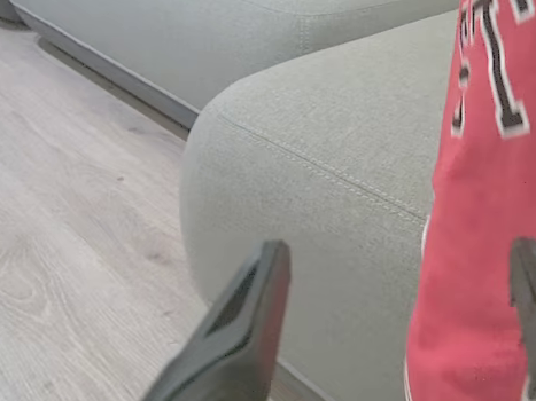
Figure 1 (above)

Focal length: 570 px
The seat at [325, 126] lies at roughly 50 cm from the camera.
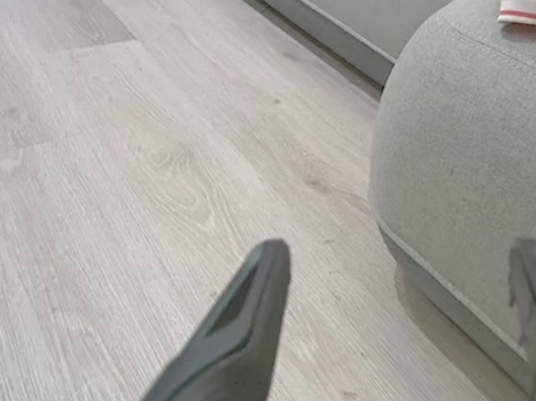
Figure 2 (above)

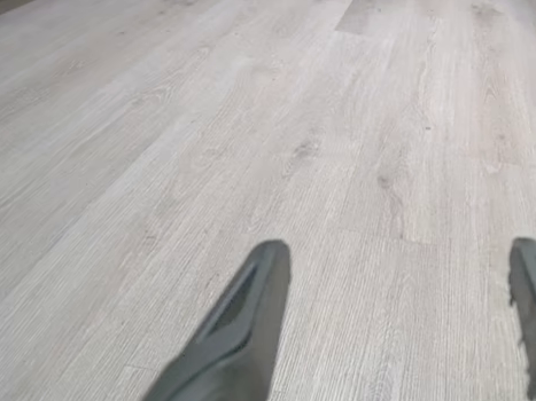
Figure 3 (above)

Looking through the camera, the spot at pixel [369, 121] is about 121 cm away.
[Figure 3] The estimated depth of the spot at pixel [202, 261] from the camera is 85 cm.
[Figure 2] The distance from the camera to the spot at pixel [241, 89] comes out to 107 cm.
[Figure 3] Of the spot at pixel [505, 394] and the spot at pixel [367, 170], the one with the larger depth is the spot at pixel [367, 170].
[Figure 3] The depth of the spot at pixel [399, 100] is 130 cm.
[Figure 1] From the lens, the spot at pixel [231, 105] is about 58 cm away.
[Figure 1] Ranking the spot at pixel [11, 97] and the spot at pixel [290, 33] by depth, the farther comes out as the spot at pixel [11, 97].
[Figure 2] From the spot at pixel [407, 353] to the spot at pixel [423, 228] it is 16 cm.
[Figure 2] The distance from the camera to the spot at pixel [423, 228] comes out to 52 cm.
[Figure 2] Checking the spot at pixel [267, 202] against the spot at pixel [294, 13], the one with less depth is the spot at pixel [267, 202].
